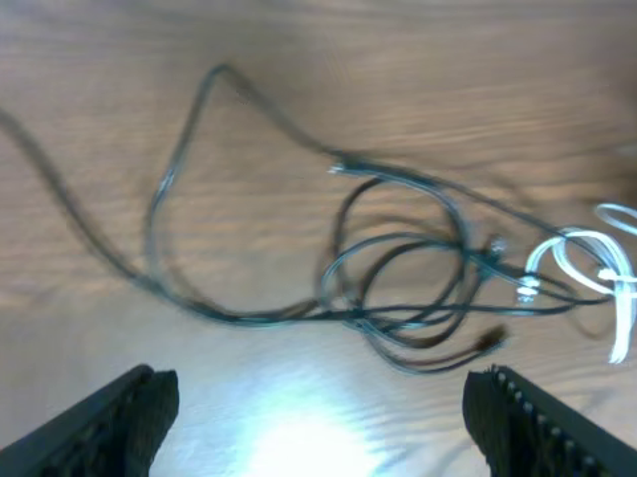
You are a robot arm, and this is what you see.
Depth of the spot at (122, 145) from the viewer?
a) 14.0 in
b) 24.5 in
a)
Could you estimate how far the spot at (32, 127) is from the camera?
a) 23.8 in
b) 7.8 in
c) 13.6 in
c)
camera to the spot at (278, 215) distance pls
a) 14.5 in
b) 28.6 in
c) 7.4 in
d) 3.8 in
a)
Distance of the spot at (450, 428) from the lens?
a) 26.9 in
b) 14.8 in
b)
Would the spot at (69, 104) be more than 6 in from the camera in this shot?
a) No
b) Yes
b)
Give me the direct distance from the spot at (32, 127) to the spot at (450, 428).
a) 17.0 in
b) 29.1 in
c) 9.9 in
a)
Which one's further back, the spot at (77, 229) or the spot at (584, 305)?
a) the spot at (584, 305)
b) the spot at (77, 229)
a)
